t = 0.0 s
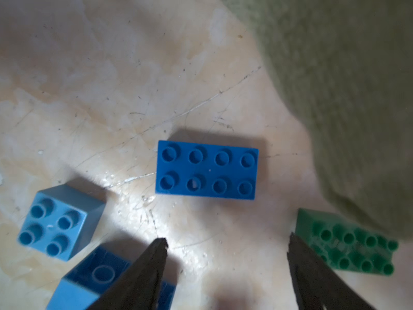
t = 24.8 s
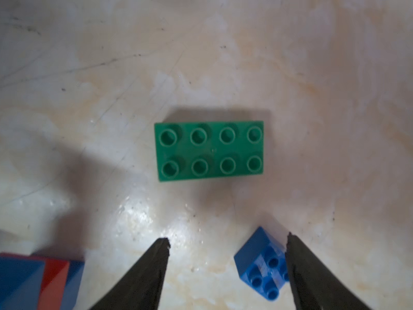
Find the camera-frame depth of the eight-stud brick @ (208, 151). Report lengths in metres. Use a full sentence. Relative to the camera, the eight-stud brick @ (208, 151) sits at a depth of 0.102 meters.
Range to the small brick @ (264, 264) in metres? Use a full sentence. The camera is separated from the small brick @ (264, 264) by 0.119 meters.
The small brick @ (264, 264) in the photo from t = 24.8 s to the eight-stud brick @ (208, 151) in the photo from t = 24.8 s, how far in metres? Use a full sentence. Measured in 3D, the distance from the small brick @ (264, 264) in the photo from t = 24.8 s to the eight-stud brick @ (208, 151) in the photo from t = 24.8 s is 0.083 meters.
